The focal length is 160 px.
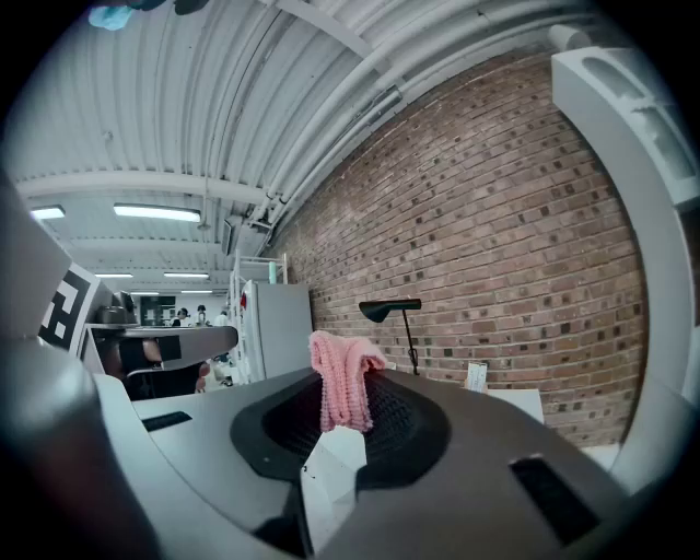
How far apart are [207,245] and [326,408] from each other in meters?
3.923

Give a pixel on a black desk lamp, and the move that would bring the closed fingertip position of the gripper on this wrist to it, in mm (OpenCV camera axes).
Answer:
(378, 310), offset (161, 67, 653)

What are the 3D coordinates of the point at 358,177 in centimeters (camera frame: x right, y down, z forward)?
(9.4, -84.4, 116.3)

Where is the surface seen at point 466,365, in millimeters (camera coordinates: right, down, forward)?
(572, 387, 634)

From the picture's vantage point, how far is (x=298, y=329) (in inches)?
54.98

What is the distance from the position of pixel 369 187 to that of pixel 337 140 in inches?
20.57

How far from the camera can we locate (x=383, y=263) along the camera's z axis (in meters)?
1.010

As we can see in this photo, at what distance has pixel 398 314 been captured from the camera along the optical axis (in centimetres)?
92.9

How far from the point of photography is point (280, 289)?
1364mm

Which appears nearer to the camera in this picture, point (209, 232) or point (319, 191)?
point (319, 191)

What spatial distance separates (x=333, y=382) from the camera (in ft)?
0.297

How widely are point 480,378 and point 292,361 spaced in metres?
1.308

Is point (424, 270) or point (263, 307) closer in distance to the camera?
point (424, 270)

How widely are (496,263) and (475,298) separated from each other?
0.589ft

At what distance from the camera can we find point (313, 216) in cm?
164.1

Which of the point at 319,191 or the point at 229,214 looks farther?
the point at 229,214

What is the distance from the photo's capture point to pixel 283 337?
4.246 ft

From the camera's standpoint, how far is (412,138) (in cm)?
80.6
